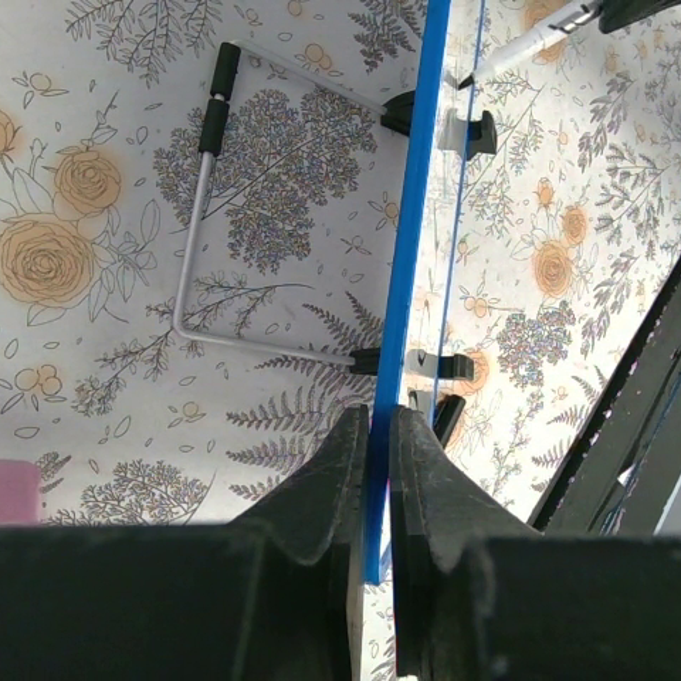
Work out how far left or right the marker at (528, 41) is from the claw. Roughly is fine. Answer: Right 2 in
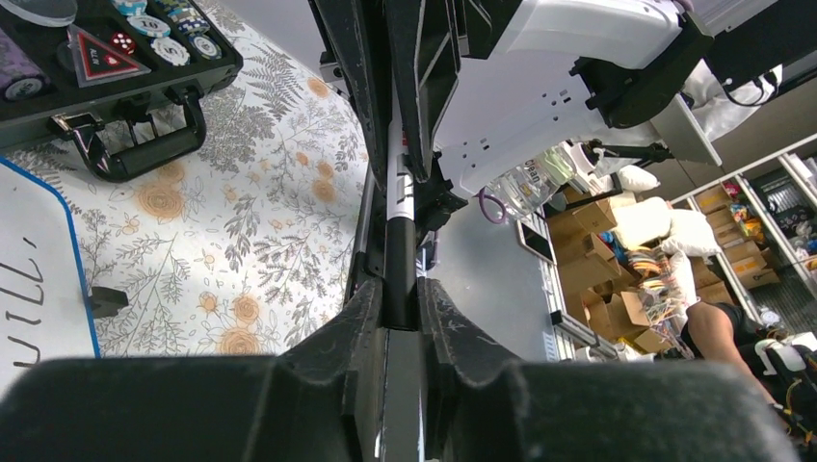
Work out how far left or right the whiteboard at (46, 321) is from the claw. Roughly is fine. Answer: Left 9 in
